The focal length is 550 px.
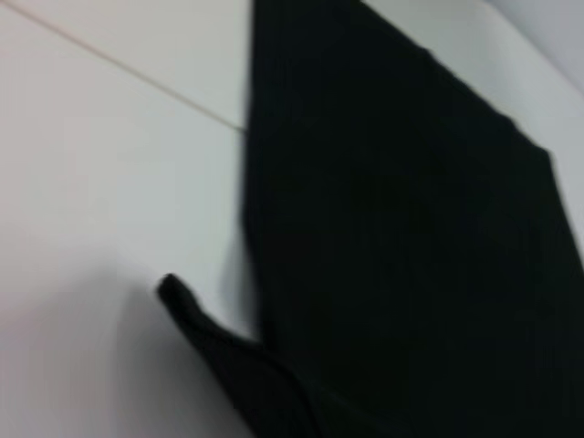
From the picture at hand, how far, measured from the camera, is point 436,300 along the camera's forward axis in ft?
1.370

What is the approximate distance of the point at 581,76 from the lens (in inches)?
41.13

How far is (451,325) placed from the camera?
1.362 feet

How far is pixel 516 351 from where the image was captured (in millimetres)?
461

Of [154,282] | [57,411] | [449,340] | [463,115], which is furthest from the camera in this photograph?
[463,115]

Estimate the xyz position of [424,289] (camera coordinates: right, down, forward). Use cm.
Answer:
(10.3, 5.0, 41.4)

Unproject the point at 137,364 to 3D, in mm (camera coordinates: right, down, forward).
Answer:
(-65, 62, 246)

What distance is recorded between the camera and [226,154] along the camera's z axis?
0.345 metres

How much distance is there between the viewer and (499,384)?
422 mm

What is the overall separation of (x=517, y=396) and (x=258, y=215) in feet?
0.846

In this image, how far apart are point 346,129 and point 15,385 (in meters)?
0.310

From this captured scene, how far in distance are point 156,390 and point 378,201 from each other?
0.240 metres

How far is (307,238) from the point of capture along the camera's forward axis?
0.352 meters

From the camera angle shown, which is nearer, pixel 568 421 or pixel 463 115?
pixel 568 421

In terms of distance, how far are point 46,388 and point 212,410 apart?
7.7 centimetres

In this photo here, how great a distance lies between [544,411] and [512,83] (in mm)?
510

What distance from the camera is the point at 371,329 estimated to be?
0.353 m

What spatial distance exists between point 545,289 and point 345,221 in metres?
0.280

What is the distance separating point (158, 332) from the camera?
26.0 cm

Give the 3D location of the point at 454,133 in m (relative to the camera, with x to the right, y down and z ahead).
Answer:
(0.175, -0.092, 0.578)

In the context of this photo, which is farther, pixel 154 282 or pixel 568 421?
pixel 568 421

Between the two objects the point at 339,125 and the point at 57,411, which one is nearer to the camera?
the point at 57,411

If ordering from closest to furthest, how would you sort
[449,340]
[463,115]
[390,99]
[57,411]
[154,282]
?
[57,411] < [154,282] < [449,340] < [390,99] < [463,115]
